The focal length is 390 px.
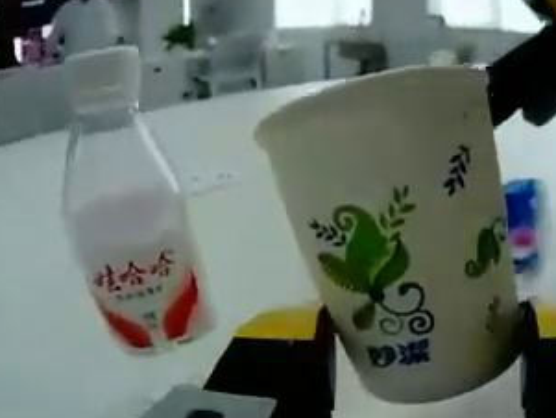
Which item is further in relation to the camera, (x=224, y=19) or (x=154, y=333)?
(x=224, y=19)

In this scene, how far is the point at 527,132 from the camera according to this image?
55.9cm

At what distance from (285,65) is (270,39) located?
353 mm

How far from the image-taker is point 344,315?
97 mm

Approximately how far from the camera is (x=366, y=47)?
2741mm

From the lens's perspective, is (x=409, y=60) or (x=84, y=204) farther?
(x=409, y=60)

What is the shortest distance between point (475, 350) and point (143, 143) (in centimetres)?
12.7

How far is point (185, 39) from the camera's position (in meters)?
3.347

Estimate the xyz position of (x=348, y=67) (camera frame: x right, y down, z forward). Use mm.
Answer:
(551, -1159, 3046)

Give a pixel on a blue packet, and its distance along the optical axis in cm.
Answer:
(523, 224), 26.9 cm

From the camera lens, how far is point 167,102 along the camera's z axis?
3058mm

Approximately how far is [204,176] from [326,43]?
9.875ft

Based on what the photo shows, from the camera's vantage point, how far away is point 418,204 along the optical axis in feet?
0.260

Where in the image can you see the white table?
(6, 367)

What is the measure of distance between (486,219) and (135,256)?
0.116 m

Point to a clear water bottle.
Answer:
(130,246)

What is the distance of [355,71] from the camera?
3.010 metres

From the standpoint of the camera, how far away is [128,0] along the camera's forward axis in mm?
4671

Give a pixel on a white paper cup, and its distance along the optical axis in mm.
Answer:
(390, 237), 82 mm

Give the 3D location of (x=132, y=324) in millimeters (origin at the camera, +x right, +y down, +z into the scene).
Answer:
(-61, 47, 146)

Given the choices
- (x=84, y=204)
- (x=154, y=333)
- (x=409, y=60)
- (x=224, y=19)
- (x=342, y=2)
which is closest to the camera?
(x=84, y=204)
